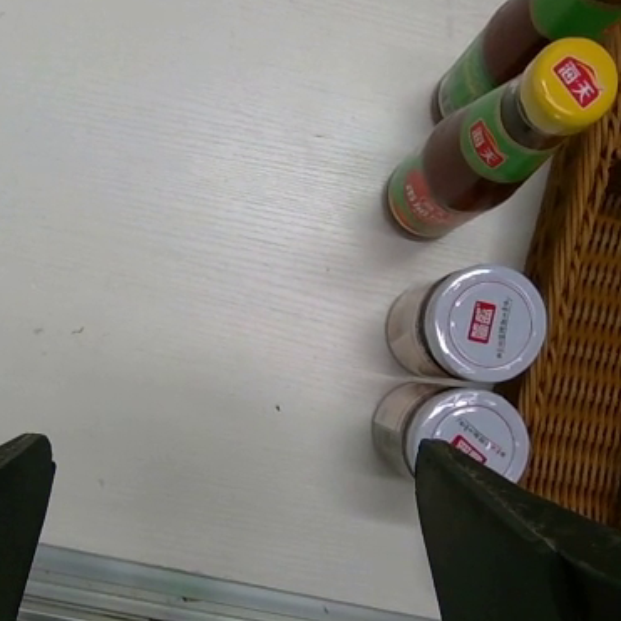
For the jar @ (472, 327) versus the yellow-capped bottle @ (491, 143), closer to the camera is the yellow-capped bottle.
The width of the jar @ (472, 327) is 2.2 inches.
